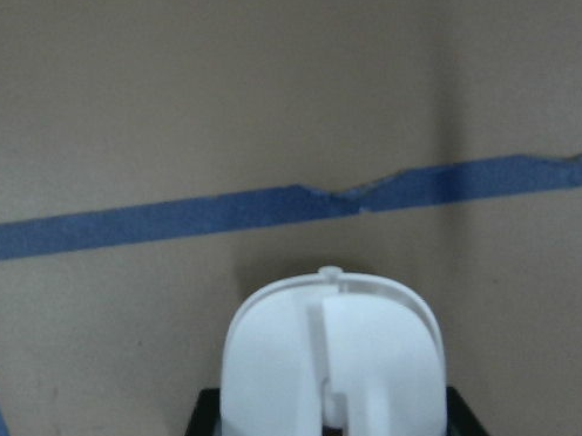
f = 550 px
**Checking: how far is pixel (320, 239) from my camera right now (millimetres)? Roughly is fine. Just the number.**
140

**For this image, determine the depth of pixel (97, 73). (Unit: millimetres) Roughly is fine. Just the number.**
129

**From this vantage point, how far off is pixel (415, 435) (millimetres)? Roughly is fine. Just the number.**
131

